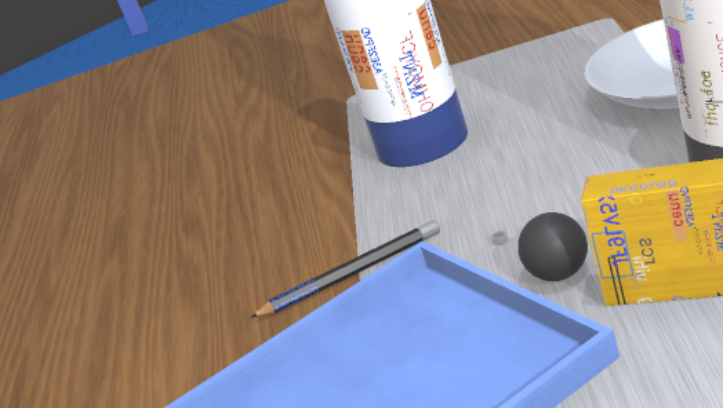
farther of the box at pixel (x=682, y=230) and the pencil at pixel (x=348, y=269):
the pencil
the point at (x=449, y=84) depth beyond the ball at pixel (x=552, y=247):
210 mm
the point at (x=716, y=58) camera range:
617 mm
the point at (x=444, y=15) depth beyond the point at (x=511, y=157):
319 mm
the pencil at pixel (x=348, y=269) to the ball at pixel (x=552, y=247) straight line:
157 mm
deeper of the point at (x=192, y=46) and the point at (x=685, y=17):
the point at (x=192, y=46)
